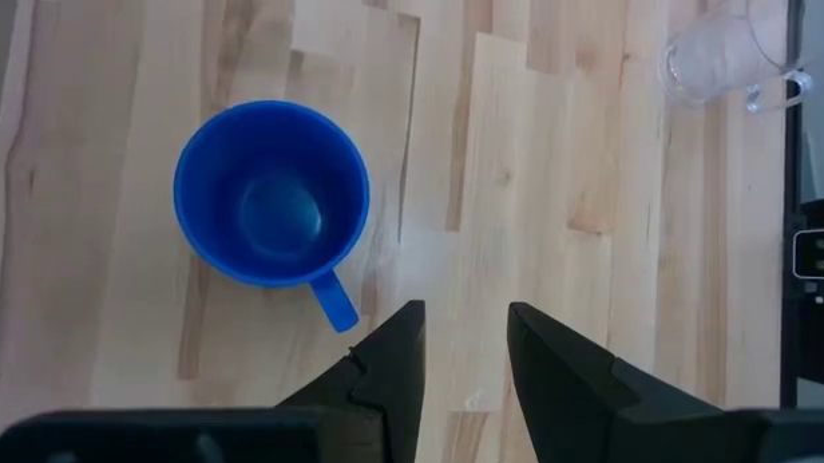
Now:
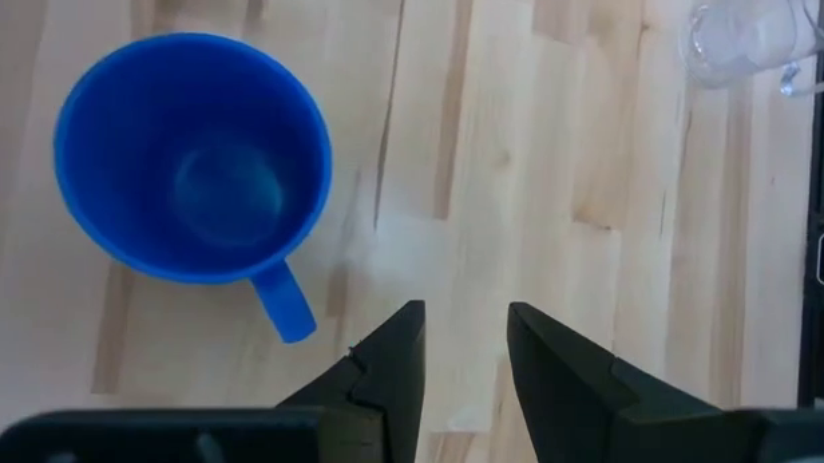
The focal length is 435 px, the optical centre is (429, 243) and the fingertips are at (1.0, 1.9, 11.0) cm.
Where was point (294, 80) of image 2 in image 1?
[336, 128]
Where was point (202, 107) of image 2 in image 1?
[263, 149]
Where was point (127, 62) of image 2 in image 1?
[218, 127]
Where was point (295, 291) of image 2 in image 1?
[341, 293]
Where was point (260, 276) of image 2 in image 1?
[315, 281]
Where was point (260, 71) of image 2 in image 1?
[313, 124]
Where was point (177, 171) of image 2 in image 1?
[241, 197]
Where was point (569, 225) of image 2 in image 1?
[564, 232]
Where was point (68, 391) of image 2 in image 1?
[158, 377]
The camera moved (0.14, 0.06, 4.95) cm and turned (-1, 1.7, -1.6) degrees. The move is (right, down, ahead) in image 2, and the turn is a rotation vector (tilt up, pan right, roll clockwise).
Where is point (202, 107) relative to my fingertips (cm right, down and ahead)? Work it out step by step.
Match in image 1: (263, 149)
Lens distortion: small
With the camera's turn undone = (263, 149) rotated by (1, -1.7, 1.6) degrees = (250, 135)
Parallax in x = 250 − 202 = 48 px
Pixels from centre = 250 − 429 = -179 px
Depth = (focal length × move right − pixels from centre × move ahead) ÷ parallax = (435 × 0.14 − (-179) × 4.95) ÷ 48 = (60.9 − (-886.05)) ÷ 48 = 946.95 ÷ 48 = 19.7 cm
Right of the camera = (x − centre x) × depth ÷ focal length = (202 − 429) × 19.7 ÷ 435 = -10.3 cm
Down from the camera = (y − centre y) × depth ÷ focal length = (107 − 243) × 19.7 ÷ 435 = -6.2 cm
From the fingertips = (right, down, depth) − fingertips = (-10.3, -6.2, 19.7) − (1.0, 1.9, 11.0) = (-11.3, -8.1, 8.7) cm
Between the fingers? no
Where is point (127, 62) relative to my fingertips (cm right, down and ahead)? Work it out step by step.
Match in image 1: (218, 127)
Lens distortion: small
With the camera's turn undone = (218, 127) rotated by (1, -1.7, 1.6) degrees = (204, 111)
Parallax in x = 204 − 127 = 77 px
Pixels from centre = 204 − 429 = -225 px
Depth = (focal length × move right − pixels from centre × move ahead) ÷ parallax = (435 × 0.14 − (-225) × 4.95) ÷ 77 = (60.9 − (-1113.75)) ÷ 77 = 1174.65 ÷ 77 = 15.3 cm
Right of the camera ≈ -10.8 cm
Down from the camera ≈ -6.4 cm
From the fingertips = (right, down, depth) − fingertips = (-10.8, -6.4, 15.3) − (1.0, 1.9, 11.0) = (-11.8, -8.3, 4.3) cm
Between the fingers? no
